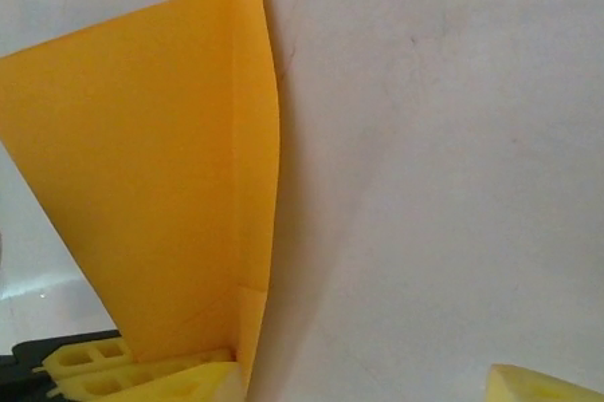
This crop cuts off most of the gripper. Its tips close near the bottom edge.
### how much do we shift the wrist sideways to center the fingers on the paper at 159,174
(in millimetres) A rough figure will do. Tell me briefly.
Should be 68mm to the left.

### how far do I still have to push forward to be even with the paper at 159,174
(in millimetres) A rough figure will do. Tell me briefly.
90mm more.

### by how far is the paper at 159,174 above or below the gripper axis in the wrist cam image
(in millimetres) A rough figure will do. Tell me briefly.
2mm up.

